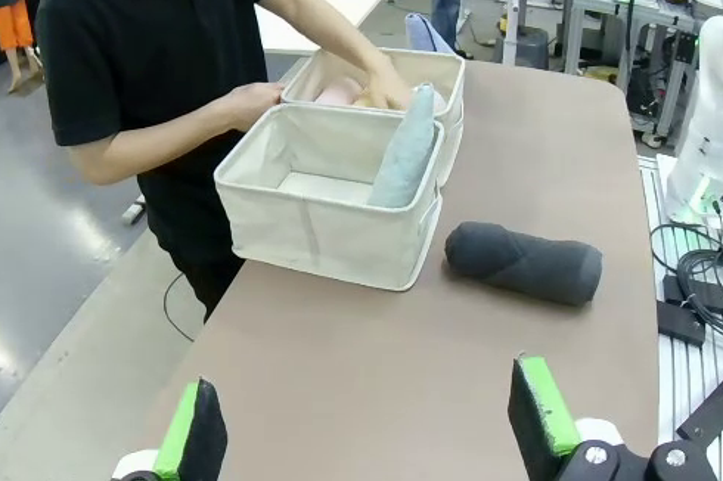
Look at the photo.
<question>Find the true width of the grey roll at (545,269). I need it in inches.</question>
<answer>2.9</answer>
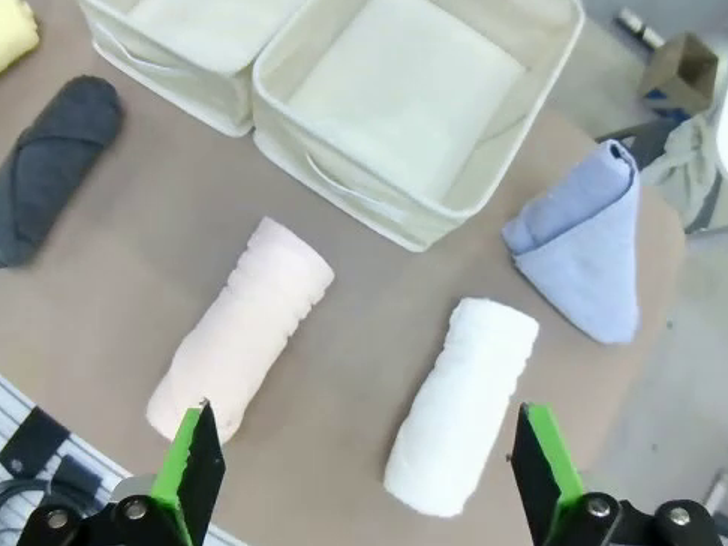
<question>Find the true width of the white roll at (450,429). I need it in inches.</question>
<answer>3.3</answer>
